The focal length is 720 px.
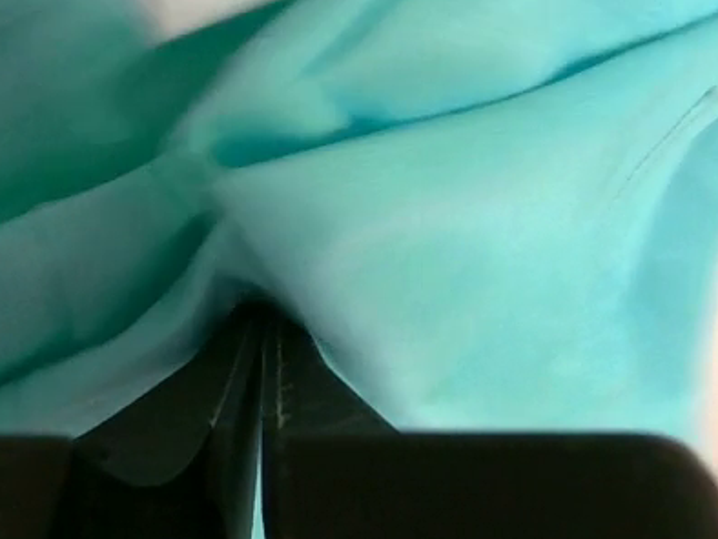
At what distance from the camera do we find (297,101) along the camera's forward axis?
0.398 feet

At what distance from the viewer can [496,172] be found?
155mm

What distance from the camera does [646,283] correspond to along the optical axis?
0.762 ft

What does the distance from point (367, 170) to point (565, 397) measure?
14.5cm

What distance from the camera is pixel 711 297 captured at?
0.859 feet

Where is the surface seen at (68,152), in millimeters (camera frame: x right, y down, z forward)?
(-46, -19, 110)

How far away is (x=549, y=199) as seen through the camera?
0.172 meters

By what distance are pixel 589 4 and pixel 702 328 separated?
174 millimetres

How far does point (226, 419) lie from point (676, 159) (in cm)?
15.1

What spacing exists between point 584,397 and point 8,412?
19.2 centimetres

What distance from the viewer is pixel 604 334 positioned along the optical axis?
237 millimetres

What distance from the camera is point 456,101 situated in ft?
0.460

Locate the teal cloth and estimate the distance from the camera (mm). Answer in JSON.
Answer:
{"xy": [487, 213], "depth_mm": 164}

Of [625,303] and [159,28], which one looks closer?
[159,28]

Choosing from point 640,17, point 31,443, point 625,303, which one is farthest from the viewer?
point 625,303

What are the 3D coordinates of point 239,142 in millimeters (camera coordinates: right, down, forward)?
(-21, -22, 121)

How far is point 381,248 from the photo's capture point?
0.152 meters

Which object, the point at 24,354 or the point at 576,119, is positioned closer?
the point at 24,354
